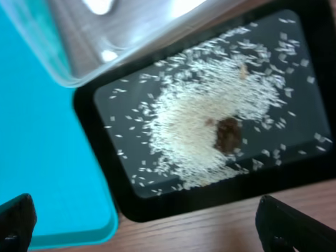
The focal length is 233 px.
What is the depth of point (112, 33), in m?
0.276
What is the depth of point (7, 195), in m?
0.380
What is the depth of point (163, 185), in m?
0.316
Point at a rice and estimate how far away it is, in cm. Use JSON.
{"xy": [204, 130], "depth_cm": 28.2}
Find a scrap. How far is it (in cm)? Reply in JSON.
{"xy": [227, 134], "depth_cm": 26.0}
